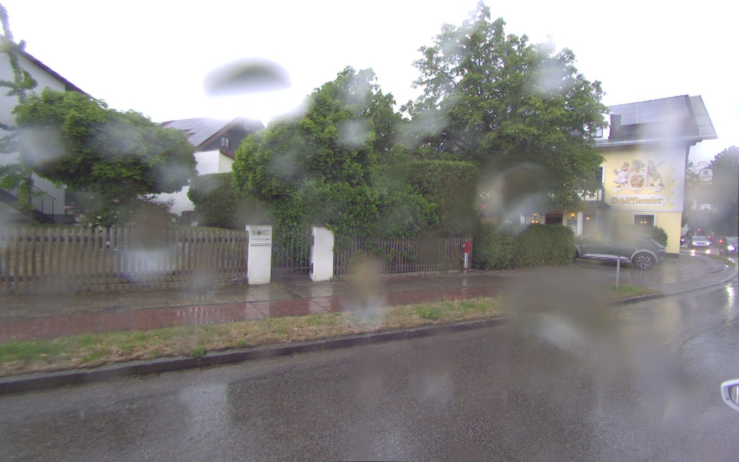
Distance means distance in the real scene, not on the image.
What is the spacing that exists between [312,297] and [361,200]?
2.63 m

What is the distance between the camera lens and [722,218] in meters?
71.1

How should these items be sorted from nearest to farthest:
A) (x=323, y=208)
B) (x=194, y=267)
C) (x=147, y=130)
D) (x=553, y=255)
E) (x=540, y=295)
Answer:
(x=194, y=267)
(x=540, y=295)
(x=323, y=208)
(x=147, y=130)
(x=553, y=255)

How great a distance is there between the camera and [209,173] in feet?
71.1

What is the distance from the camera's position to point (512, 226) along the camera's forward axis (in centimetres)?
1364

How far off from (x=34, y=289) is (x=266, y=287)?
3.90 meters

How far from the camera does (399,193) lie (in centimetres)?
1065

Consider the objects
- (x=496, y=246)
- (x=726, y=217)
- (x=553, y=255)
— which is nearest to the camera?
(x=496, y=246)

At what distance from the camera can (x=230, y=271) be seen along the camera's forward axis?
26.4 feet

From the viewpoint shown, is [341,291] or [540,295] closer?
[540,295]

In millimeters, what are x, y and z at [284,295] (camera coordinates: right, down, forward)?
(-1680, 1128, 7220)

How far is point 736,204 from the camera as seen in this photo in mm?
68134

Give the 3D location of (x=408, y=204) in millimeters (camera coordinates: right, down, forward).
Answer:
(1027, -790, 10602)

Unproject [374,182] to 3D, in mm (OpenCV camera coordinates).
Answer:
(69, -1351, 10397)

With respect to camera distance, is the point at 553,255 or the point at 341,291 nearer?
the point at 341,291

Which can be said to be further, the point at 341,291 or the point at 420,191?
the point at 420,191

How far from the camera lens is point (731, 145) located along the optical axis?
227 feet

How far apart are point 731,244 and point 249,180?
1668 inches

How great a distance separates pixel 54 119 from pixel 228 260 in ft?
19.0

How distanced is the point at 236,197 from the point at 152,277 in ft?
43.4

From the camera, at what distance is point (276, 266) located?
8863mm

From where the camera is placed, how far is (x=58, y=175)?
10397 millimetres

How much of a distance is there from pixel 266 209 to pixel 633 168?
2356cm
